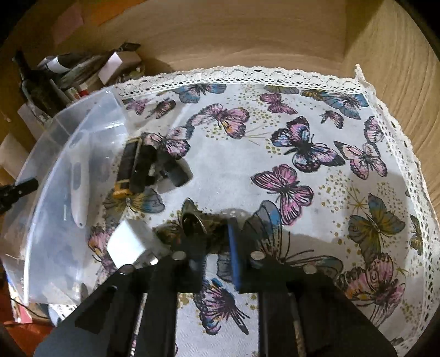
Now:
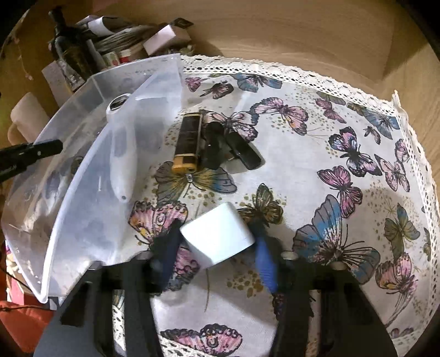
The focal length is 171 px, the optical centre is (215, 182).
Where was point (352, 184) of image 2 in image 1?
[299, 183]
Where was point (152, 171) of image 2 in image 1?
[102, 199]
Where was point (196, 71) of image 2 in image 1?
[145, 92]
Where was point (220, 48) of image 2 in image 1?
[169, 62]
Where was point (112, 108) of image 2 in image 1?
[71, 145]
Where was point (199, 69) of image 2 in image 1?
[147, 89]
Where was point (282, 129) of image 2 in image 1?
[216, 137]
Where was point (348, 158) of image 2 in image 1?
[295, 153]
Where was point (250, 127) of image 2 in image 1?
[183, 141]
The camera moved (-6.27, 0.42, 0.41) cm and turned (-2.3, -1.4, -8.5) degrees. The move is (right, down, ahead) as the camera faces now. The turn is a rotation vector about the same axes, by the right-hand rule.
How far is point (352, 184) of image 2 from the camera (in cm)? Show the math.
Match in image 1: (299, 183)
Lens distortion: too large to triangulate
Estimated depth ≈ 13.2 cm
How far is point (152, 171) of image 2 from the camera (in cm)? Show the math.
Match in image 1: (102, 199)
Lens distortion: too large to triangulate
Estimated depth ≈ 16.2 cm
